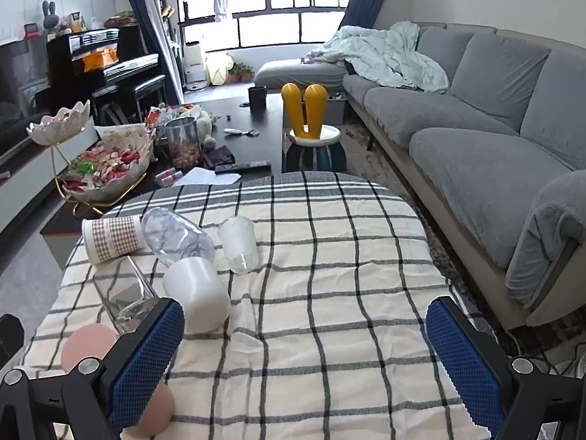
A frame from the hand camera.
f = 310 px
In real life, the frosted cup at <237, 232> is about 7.8 centimetres long.
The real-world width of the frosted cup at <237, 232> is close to 4.5 centimetres.
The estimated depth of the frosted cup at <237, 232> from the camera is 40.7 centimetres.
